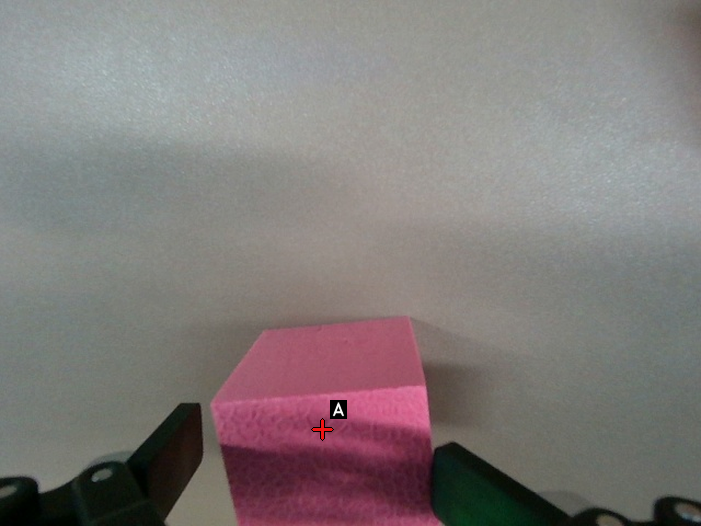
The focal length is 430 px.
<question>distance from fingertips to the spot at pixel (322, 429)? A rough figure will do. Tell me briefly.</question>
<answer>Looks like 55 mm.</answer>
